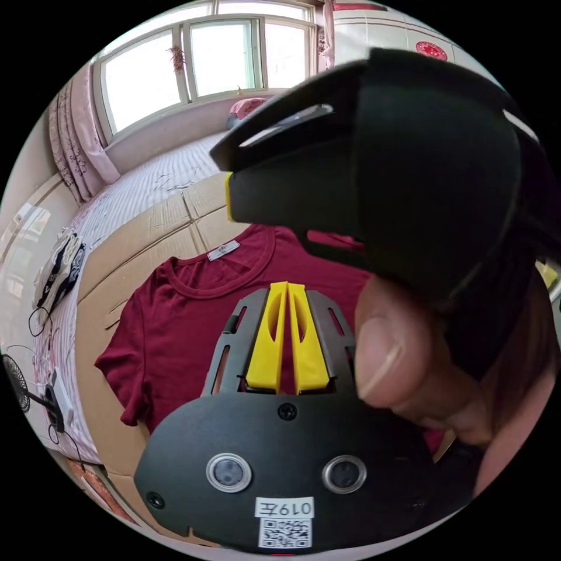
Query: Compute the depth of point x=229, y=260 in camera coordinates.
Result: 366mm
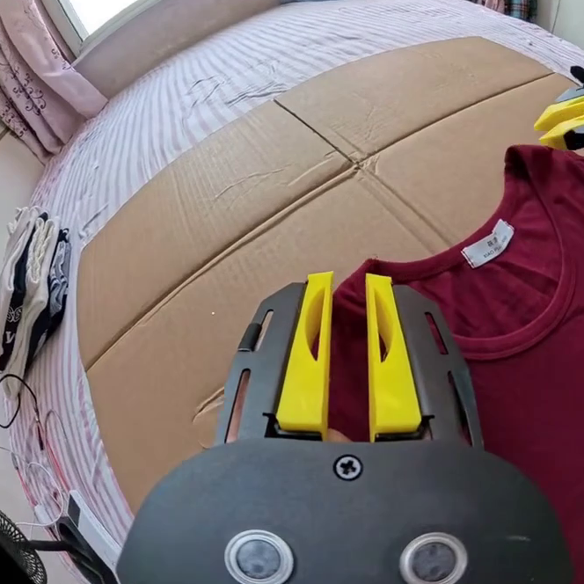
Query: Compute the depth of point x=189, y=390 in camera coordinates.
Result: 293mm
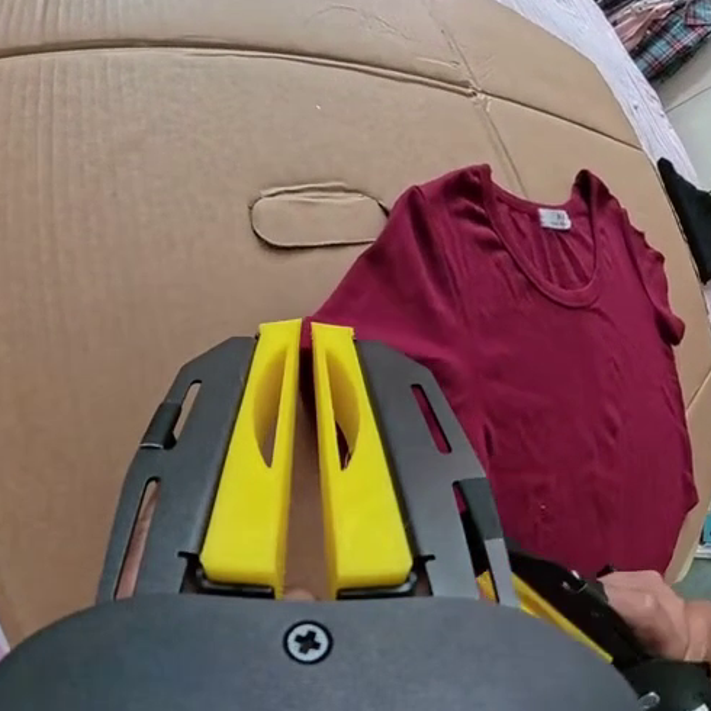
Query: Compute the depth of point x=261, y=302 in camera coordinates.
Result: 284mm
